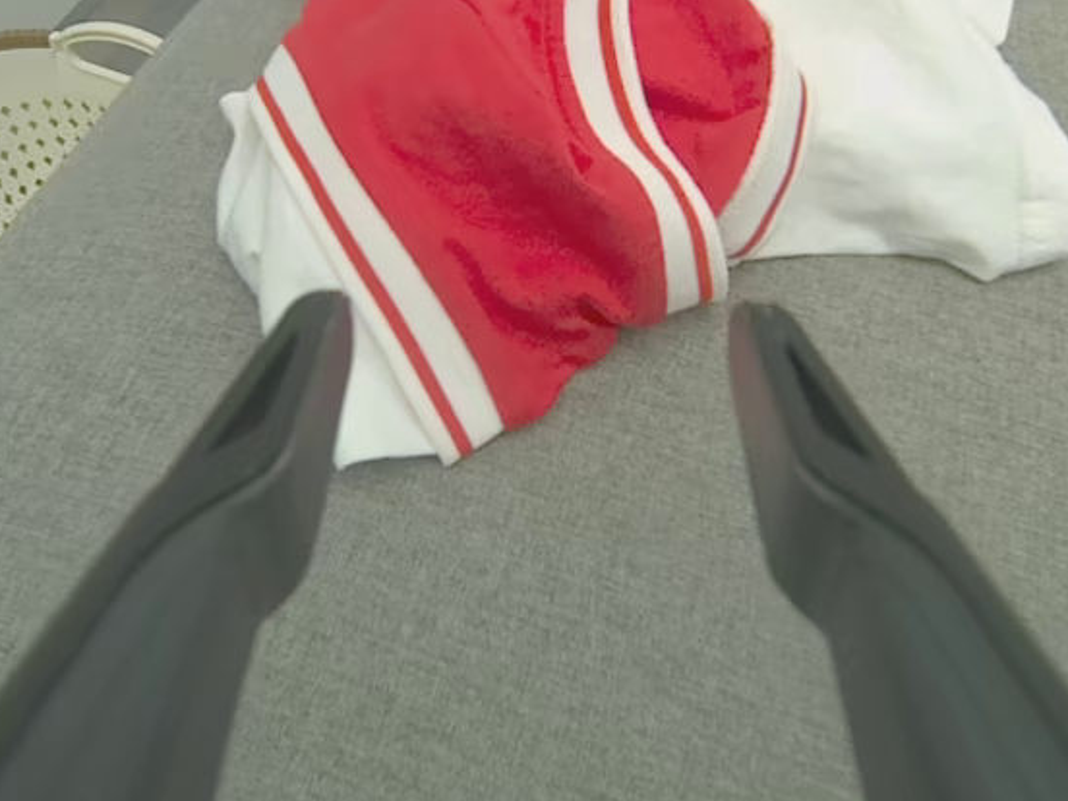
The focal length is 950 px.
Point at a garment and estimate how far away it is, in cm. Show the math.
Location: (594, 101)
Edges: (219, 205), (1015, 75)
Apparent span = √((1015 - 219)² + (205 - 75)²) = 807 px
Actual span ≈ 21.9 cm
Depth = focal length · actual span / apparent span = 950 · 21.9 / 807 = 25.8 cm
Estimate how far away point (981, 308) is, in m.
0.257
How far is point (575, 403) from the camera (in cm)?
23.9
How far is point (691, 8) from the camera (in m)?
0.245
